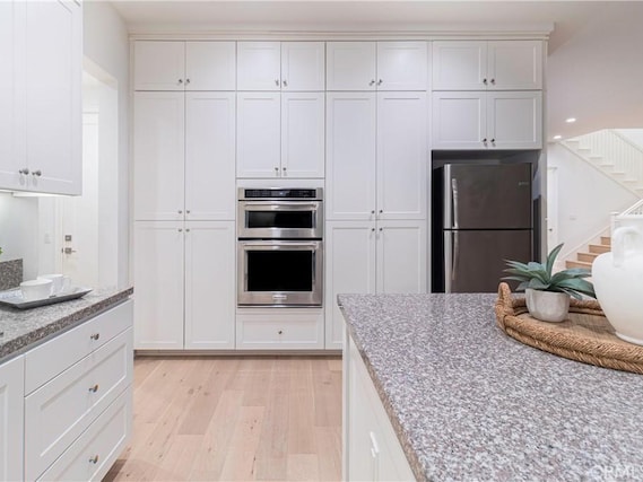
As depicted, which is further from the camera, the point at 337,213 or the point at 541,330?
the point at 337,213

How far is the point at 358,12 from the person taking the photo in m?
2.83

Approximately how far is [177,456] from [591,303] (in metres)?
1.85

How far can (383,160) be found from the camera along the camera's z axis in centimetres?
302

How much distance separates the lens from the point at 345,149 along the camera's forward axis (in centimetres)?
300

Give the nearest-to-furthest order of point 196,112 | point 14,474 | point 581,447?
point 581,447 < point 14,474 < point 196,112

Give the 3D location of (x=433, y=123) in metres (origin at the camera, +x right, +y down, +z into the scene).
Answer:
(0.91, -0.96, 3.02)

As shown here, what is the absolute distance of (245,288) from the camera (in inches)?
118

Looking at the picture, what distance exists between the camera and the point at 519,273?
95 centimetres

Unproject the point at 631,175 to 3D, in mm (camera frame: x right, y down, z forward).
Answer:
(6578, -1392, 7942)

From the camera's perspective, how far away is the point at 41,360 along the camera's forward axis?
1.11 meters

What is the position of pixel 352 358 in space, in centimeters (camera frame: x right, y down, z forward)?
(10, 38, 119)

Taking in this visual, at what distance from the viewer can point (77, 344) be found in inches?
50.4

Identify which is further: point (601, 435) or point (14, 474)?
point (14, 474)

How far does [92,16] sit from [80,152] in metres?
1.27

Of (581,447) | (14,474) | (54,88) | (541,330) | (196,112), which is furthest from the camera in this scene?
(196,112)

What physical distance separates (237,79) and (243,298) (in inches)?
69.9

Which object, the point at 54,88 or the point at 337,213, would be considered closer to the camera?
the point at 54,88

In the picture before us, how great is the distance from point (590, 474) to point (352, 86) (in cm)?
301

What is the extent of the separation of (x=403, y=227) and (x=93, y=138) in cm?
329

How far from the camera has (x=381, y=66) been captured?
3001 mm

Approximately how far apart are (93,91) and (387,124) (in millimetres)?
3017

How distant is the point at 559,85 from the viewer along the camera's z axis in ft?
14.7
